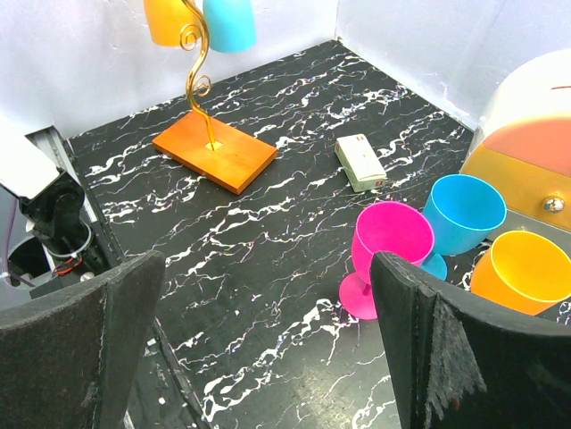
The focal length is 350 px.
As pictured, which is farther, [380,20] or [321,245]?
[380,20]

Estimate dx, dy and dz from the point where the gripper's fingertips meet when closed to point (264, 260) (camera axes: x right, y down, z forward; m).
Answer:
(-0.025, 0.049, 0.392)

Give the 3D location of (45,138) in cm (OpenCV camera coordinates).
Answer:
(-49.0, -16.0, 70.5)

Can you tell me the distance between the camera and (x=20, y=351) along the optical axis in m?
0.064

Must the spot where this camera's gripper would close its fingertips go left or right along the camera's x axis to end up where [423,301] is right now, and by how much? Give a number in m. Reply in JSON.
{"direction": "right", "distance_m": 0.047}

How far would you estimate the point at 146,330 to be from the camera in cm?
12.8

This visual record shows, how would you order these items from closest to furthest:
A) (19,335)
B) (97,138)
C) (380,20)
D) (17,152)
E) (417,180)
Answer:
(19,335) → (17,152) → (417,180) → (97,138) → (380,20)

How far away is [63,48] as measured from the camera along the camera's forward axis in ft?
2.061

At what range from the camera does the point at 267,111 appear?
0.758 meters

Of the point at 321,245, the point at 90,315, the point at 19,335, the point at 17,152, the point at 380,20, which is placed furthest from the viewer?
the point at 380,20

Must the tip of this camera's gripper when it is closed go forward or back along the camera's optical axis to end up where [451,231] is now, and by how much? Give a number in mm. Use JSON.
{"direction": "forward", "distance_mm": 247}

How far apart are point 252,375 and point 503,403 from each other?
1.377 feet

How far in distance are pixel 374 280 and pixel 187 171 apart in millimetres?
563

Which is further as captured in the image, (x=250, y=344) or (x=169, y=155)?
(x=169, y=155)

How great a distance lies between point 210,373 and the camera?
44.5 centimetres

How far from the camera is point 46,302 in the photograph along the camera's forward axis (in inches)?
3.39

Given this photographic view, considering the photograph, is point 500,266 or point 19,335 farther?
point 500,266

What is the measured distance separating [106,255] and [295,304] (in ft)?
1.004

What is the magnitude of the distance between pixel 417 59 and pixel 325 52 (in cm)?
23.5

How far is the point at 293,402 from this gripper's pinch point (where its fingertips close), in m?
0.347

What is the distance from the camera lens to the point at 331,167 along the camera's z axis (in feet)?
2.165

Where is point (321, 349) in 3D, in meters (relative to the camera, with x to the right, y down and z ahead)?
(0.047, 0.175, 0.464)

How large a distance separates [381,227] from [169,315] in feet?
1.023

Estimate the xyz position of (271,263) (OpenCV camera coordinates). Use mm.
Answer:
(-22, 69, 539)

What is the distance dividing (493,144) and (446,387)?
435 mm

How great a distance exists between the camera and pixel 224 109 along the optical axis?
75.8cm

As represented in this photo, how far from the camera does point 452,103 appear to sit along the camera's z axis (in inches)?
30.26
